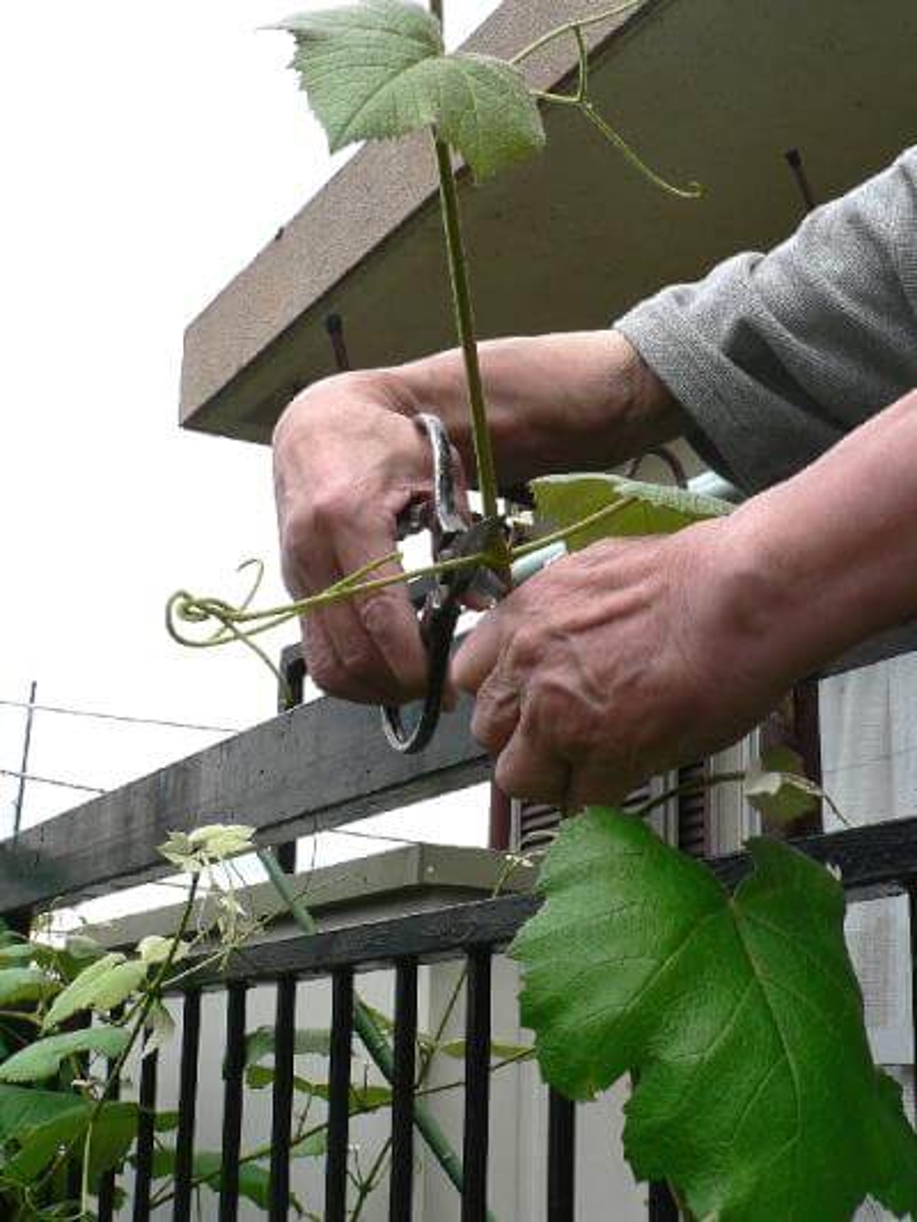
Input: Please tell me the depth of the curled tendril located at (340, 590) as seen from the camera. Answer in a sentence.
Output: In camera coordinates, the curled tendril located at (340, 590) has a depth of 104.8 centimeters.
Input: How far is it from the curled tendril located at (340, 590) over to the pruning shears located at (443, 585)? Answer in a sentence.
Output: From the curled tendril located at (340, 590) to the pruning shears located at (443, 585) it is 4.4 centimeters.
